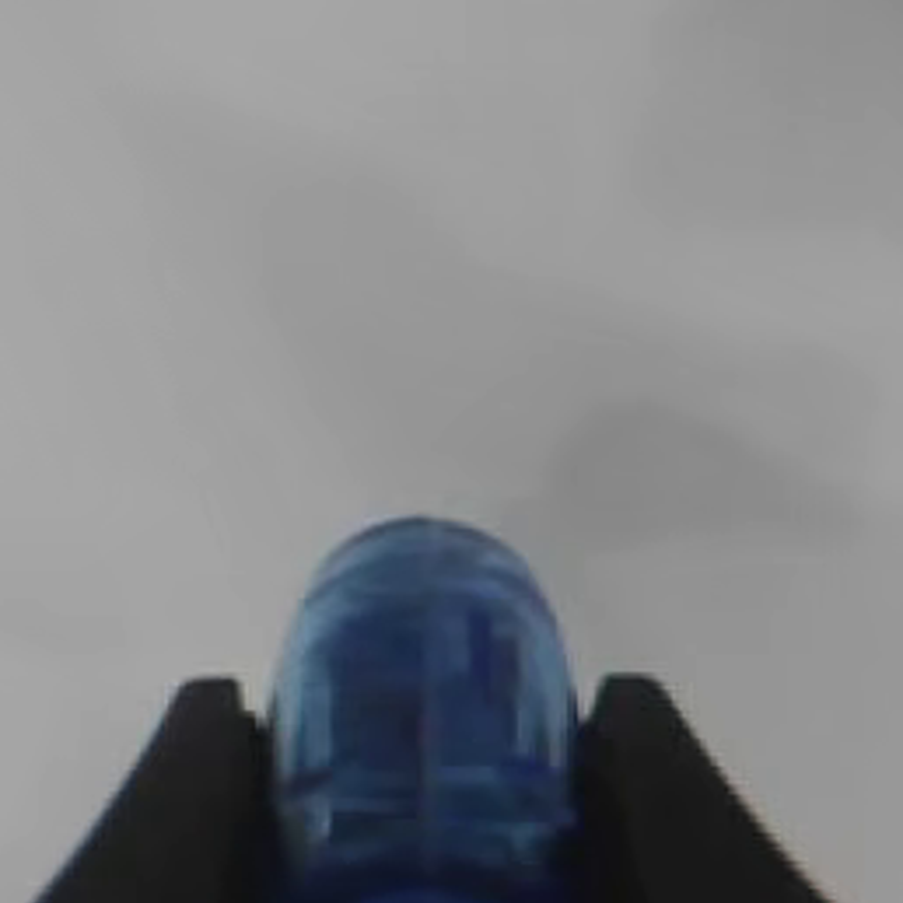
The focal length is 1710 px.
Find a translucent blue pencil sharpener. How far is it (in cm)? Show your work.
Location: (418, 785)
Edge pixels: (283, 865), (567, 874)
Apparent size = sqrt((567 - 283)**2 + (874 - 865)**2) = 284 px
Real size ~ 1.5 cm
Distance = focal length * real size / apparent size = 1710 * 1.5 / 284 = 9.0 cm
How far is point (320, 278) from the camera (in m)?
0.166
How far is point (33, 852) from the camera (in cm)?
20.6
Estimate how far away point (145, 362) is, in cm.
17.4
